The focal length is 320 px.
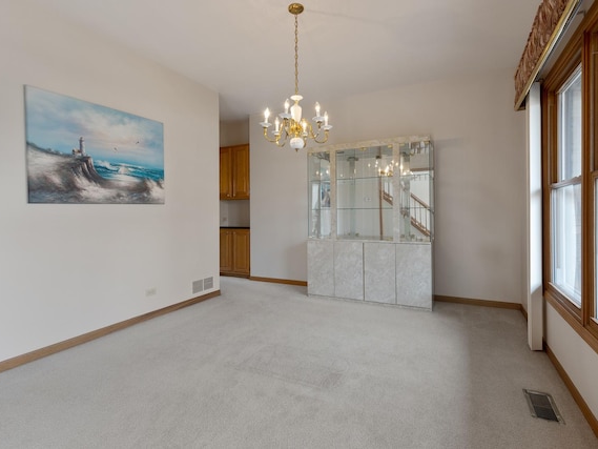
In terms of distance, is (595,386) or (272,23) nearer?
(595,386)

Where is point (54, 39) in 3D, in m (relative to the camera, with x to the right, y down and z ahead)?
(-2.28, -1.73, 3.05)

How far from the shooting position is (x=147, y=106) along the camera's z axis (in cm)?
391

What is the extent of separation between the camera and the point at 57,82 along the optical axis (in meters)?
3.08

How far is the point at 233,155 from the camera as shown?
21.5ft

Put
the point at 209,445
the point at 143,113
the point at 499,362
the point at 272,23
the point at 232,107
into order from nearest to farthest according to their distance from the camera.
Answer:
the point at 209,445, the point at 499,362, the point at 272,23, the point at 143,113, the point at 232,107

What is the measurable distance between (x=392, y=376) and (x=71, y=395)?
92.0 inches

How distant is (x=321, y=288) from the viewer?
4.83m

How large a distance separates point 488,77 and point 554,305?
10.4 feet

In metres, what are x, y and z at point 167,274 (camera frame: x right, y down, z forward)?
(-1.71, 0.66, 4.21)

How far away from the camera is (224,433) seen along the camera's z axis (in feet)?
6.08

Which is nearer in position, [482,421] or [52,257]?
[482,421]

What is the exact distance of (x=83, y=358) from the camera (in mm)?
2908

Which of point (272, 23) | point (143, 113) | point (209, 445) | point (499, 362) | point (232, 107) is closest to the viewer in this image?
point (209, 445)

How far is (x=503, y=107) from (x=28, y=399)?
5667 millimetres

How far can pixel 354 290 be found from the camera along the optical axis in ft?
15.0

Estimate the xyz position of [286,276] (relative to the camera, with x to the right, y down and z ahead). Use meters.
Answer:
(-0.22, 0.95, 5.82)

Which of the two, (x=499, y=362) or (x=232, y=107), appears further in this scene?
(x=232, y=107)

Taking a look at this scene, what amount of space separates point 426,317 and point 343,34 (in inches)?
133

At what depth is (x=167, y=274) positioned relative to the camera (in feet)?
13.8

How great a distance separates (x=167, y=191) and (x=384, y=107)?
3393 millimetres

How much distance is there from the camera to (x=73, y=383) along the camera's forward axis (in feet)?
8.11

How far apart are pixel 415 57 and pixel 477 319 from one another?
3244 mm
